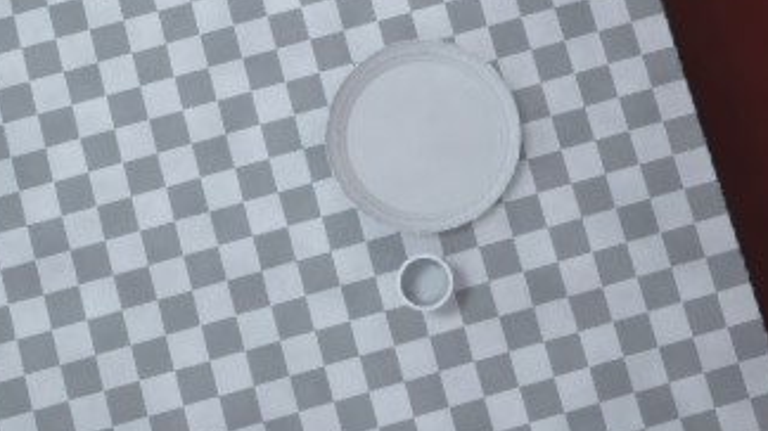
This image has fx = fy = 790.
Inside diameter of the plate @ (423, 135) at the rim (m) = 0.18
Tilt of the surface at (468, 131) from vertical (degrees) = 90
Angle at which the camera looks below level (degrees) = 85
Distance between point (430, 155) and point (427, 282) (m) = 0.12
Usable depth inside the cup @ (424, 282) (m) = 0.03
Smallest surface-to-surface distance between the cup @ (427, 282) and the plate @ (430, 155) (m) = 0.02
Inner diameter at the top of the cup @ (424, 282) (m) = 0.04
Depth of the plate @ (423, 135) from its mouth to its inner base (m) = 0.01
